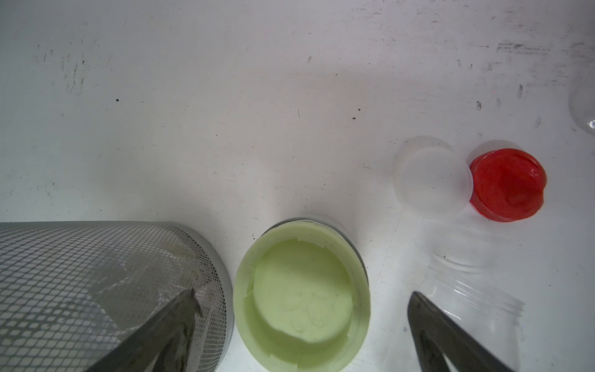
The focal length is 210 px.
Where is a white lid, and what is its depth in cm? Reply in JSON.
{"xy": [433, 178], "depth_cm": 21.1}
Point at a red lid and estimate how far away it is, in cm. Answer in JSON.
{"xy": [508, 185], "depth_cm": 19.4}
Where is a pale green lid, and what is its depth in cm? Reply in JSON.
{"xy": [301, 296], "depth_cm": 12.5}
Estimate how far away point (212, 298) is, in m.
0.201
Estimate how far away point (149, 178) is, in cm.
26.8
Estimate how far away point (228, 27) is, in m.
0.270
